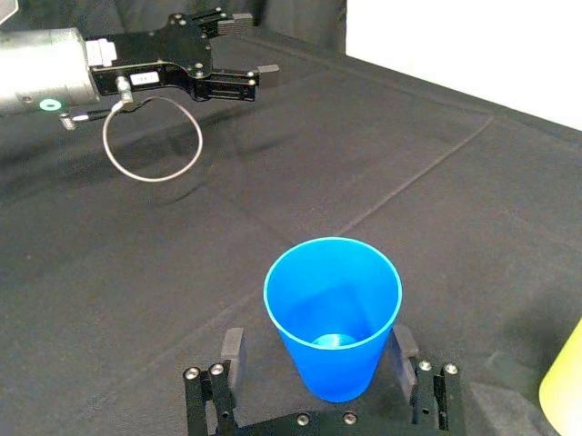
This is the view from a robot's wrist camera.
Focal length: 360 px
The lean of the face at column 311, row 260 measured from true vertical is 8 degrees.
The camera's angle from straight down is 47 degrees.
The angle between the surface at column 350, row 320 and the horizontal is 87 degrees.
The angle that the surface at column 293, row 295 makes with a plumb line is 7 degrees.
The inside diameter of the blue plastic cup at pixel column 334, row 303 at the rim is 5.9 centimetres.
